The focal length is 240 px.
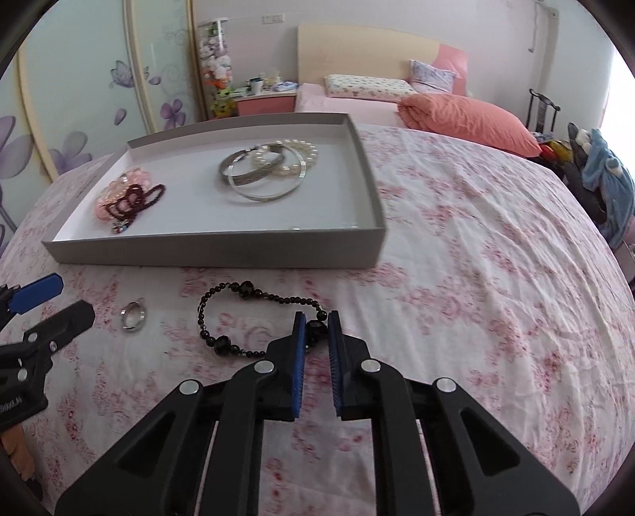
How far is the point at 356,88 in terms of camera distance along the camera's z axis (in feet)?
4.41

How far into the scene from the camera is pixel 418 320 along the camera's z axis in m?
0.13

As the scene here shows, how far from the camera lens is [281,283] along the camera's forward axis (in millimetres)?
145

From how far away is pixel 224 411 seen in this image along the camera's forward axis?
51 millimetres

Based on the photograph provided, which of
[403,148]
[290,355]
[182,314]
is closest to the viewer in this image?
[290,355]

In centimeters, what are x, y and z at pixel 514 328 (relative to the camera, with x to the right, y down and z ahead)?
(13.3, 4.7, 11.9)

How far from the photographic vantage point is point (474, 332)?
0.399 ft

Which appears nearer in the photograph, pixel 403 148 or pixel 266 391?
pixel 266 391

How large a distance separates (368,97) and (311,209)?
1.61 m

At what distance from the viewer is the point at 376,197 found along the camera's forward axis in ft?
0.49

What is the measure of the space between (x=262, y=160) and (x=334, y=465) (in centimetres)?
24.6

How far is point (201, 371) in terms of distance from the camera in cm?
10.9

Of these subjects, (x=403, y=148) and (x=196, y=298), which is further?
(x=403, y=148)

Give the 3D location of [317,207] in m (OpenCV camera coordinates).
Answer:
(0.001, -0.039, 0.188)

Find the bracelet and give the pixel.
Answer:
[254, 296]

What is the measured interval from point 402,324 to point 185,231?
169mm

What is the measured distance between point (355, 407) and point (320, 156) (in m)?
0.23

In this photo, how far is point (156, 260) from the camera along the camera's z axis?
0.14 metres
